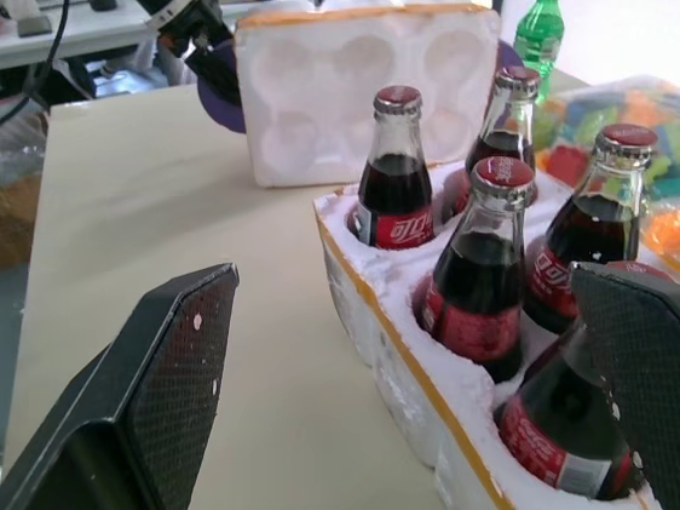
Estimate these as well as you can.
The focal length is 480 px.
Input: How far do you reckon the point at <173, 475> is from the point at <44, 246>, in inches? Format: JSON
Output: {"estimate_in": 20.0}
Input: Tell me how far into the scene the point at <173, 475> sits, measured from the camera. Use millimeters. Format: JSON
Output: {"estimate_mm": 67}
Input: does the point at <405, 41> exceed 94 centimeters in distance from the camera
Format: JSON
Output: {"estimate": false}
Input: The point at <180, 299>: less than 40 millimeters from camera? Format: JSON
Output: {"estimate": false}
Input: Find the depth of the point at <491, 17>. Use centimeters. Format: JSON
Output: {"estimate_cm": 43.8}
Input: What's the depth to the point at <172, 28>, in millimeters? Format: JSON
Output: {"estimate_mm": 435}
